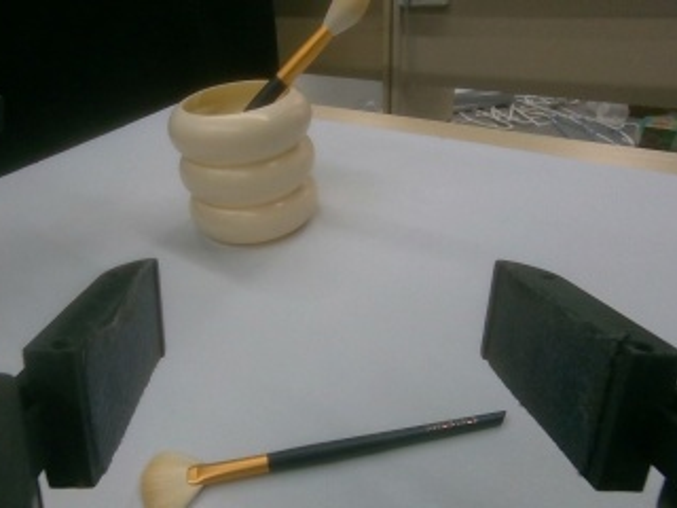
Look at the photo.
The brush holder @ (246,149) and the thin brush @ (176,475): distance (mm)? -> 193
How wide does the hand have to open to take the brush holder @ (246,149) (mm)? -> 96
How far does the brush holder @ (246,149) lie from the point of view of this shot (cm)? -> 29.8
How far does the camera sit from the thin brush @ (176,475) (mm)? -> 197
